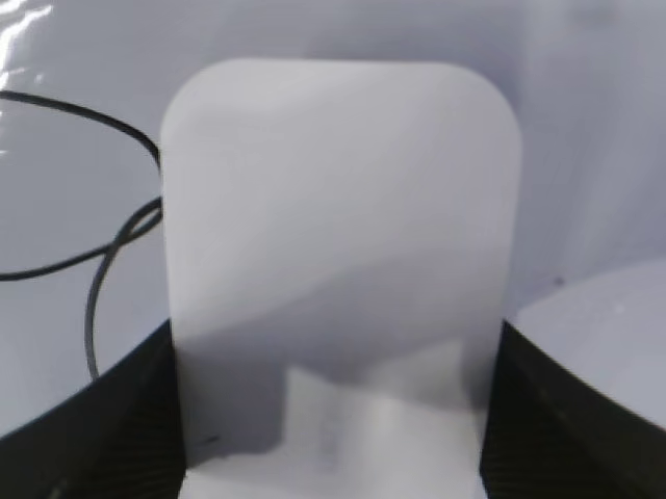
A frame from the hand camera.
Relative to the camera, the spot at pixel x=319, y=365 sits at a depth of 0.094 metres.
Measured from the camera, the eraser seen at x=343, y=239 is 0.088 metres away.
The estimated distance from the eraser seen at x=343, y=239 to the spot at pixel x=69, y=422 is 0.049 metres.
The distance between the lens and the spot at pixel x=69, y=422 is 0.074 metres.
